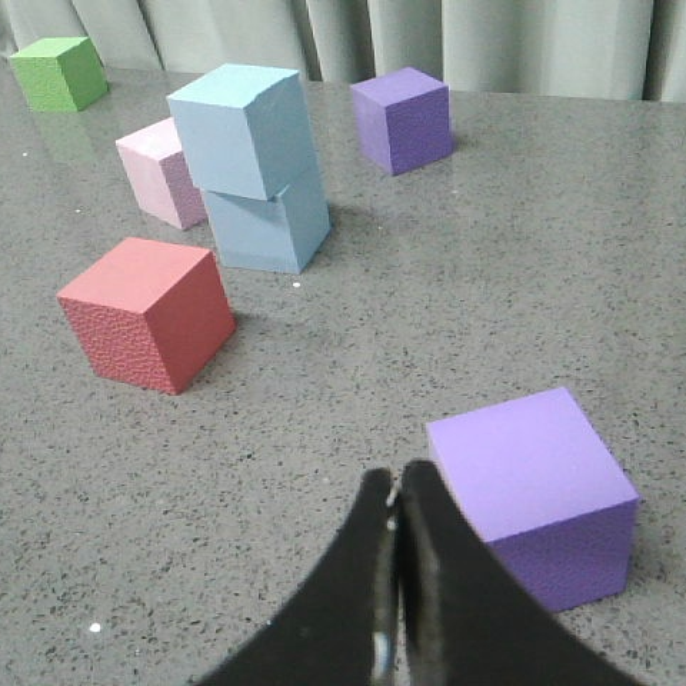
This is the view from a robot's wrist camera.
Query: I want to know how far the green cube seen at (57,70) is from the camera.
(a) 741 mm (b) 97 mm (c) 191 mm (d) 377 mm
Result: a
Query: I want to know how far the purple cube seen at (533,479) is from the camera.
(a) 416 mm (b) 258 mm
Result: b
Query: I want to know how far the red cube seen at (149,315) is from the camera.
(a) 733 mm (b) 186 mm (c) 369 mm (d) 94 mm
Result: c
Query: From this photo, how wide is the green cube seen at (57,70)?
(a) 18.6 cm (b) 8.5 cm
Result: b
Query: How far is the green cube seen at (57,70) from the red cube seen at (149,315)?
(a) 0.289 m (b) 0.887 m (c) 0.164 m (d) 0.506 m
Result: d
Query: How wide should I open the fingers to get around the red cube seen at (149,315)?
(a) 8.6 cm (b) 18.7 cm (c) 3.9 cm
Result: a
